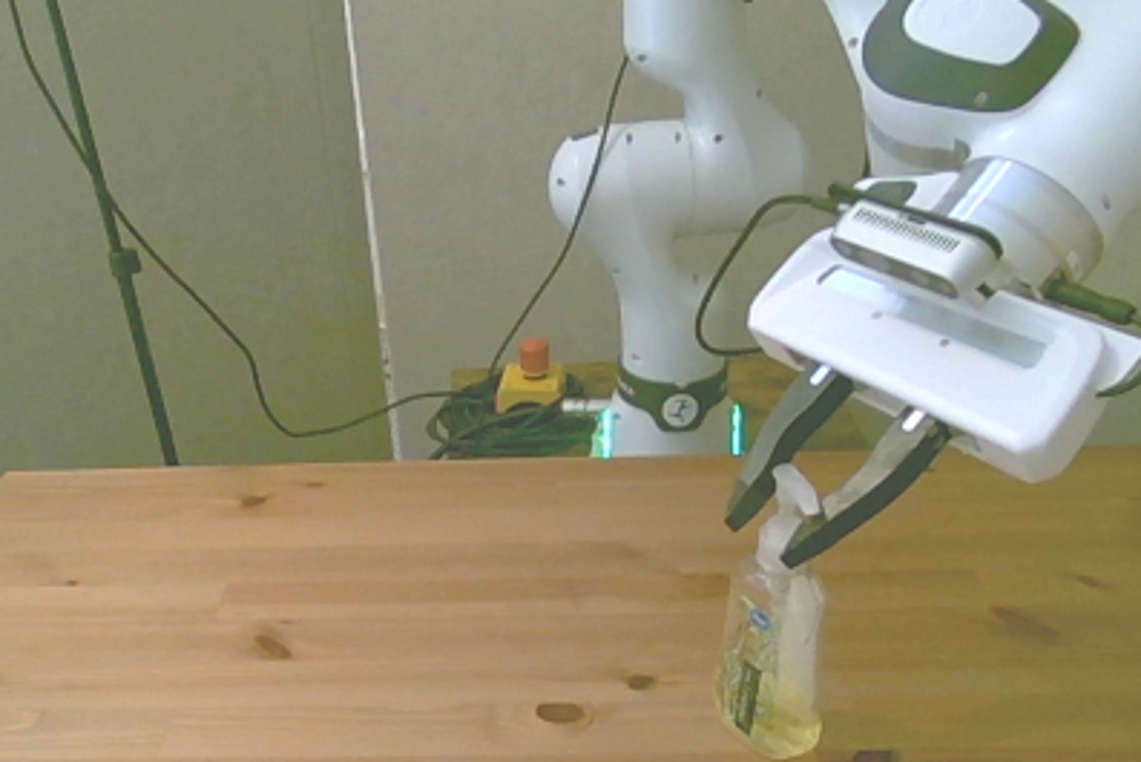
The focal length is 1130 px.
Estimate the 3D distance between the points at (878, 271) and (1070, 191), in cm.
9.9
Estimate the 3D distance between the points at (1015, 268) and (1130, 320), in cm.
5.8
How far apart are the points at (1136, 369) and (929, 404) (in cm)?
9.0
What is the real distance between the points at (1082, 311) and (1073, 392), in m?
0.058
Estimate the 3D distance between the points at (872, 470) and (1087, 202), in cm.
16.5
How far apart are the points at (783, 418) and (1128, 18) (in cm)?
25.6
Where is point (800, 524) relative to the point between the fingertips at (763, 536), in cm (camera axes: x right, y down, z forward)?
1.4, -0.6, -2.3
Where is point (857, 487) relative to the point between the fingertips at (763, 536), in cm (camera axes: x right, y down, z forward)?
4.0, -2.4, -3.3
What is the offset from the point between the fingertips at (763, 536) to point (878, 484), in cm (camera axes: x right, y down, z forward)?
5.2, -2.6, -2.8
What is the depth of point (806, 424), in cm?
60.3
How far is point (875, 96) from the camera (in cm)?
61.2
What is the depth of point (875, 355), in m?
0.587
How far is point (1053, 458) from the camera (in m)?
0.521
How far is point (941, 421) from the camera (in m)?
0.559
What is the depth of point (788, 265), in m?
0.645
